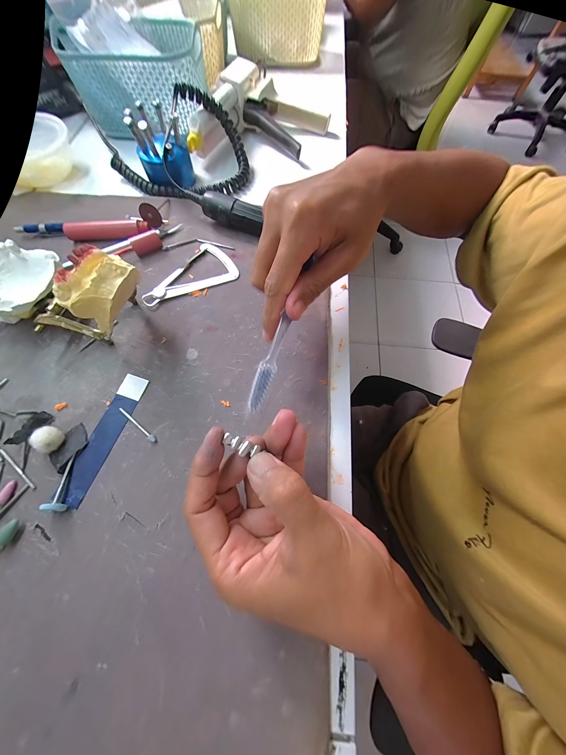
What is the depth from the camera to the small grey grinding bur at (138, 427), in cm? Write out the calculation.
Opposite edges: (120, 407), (156, 443)
Actual size parallel to the image plane ≈ 4.1 cm
Apparent size = sqrt((156 - 120)^2 + (443 - 407)^2) = 51 px
Focal length ≈ 260 px
Depth = focal length * actual size / apparent size = 260 * 4.1 / 51 = 20.9 cm
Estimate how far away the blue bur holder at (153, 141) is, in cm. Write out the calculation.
Opposite edges: (154, 102), (190, 189)
Actual size parallel to the image plane ≈ 11.1 cm
Apparent size = sqrt((190 - 154)^2 + (189 - 102)^2) = 94 px
Depth = focal length * actual size / apparent size = 260 * 11.1 / 94 = 30.7 cm
